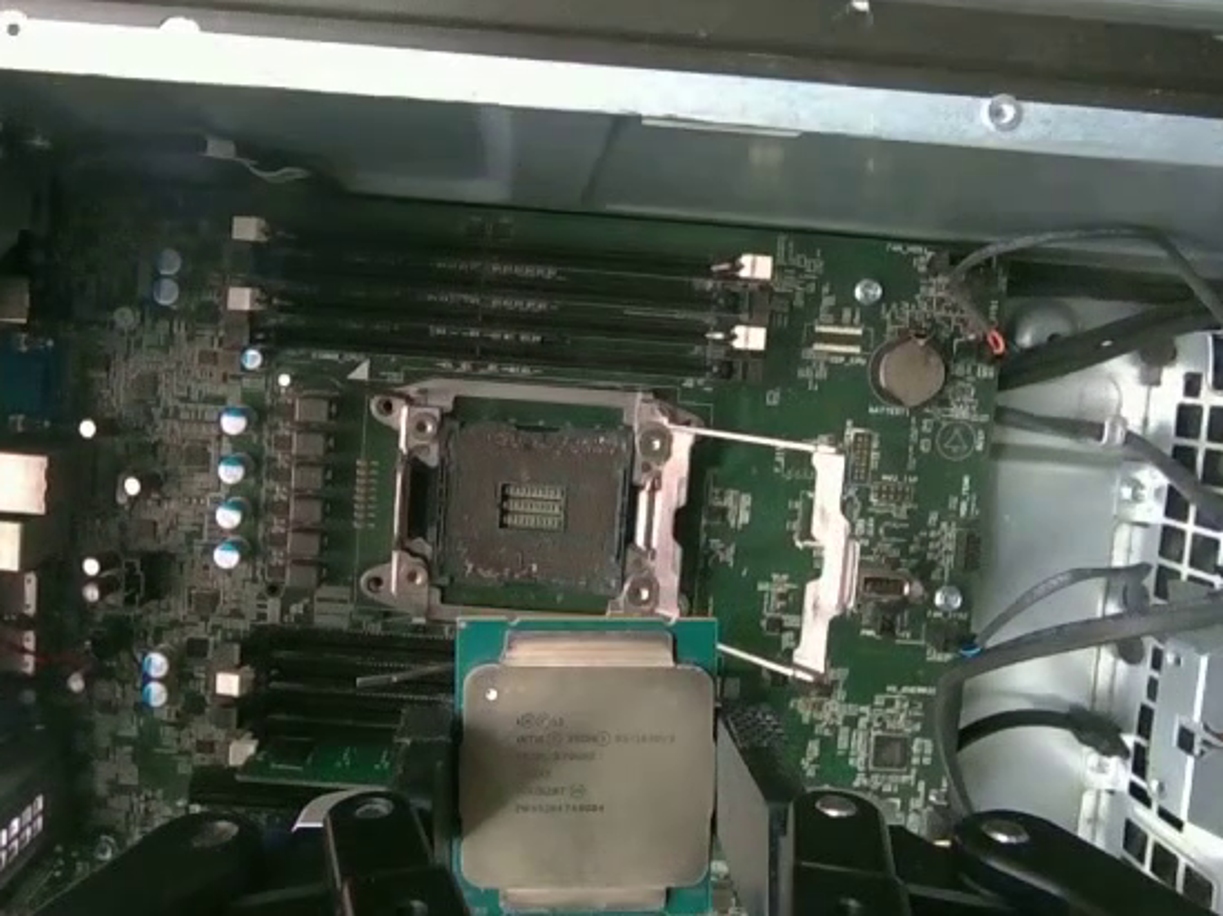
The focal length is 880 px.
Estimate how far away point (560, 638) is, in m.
0.151
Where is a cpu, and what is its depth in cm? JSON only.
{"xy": [586, 781], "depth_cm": 14.5}
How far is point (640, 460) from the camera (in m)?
0.273
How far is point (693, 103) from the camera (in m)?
0.123
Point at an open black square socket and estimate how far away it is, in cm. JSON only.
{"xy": [529, 507], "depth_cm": 27.5}
